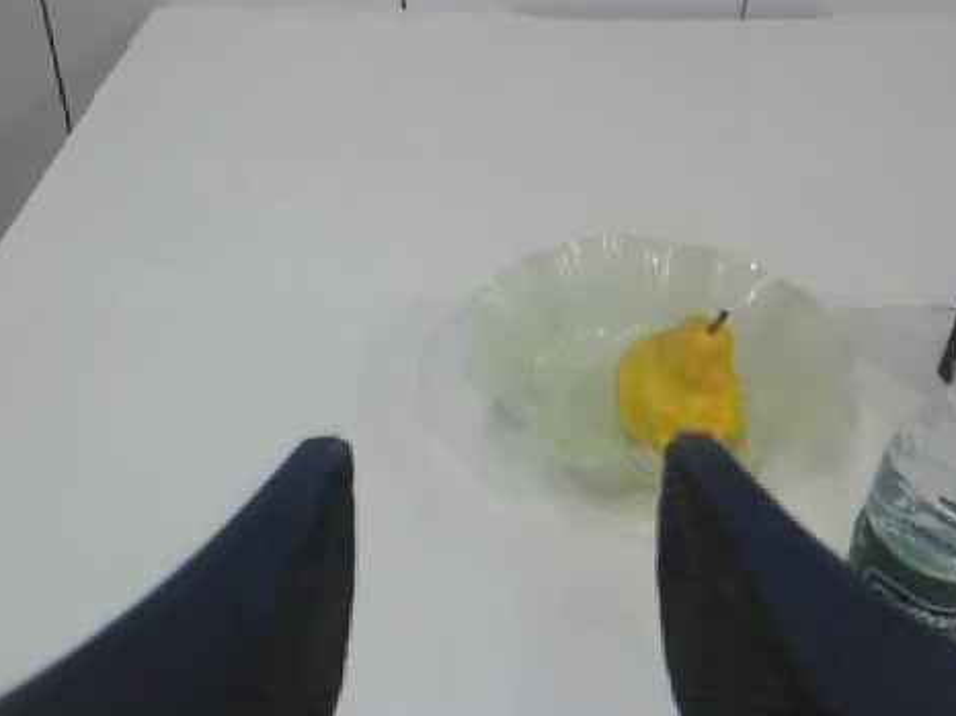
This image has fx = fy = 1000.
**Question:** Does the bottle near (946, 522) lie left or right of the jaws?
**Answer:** That's right.

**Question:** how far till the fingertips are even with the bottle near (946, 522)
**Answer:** About 223 millimeters.

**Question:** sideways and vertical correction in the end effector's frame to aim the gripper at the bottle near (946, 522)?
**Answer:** You'd move 170 millimeters to the right and 166 millimeters down.

